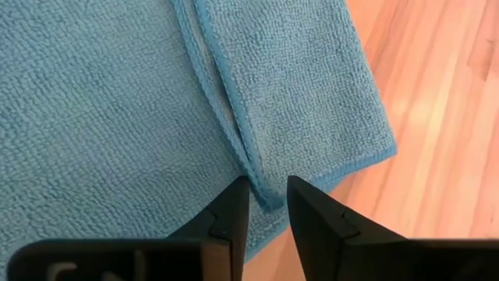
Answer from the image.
remaining stroke from the jaw tips to the blue towel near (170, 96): 1.7 centimeters
alignment offset from the gripper's centerline to the blue towel: left by 4.5 centimeters and up by 3.5 centimeters
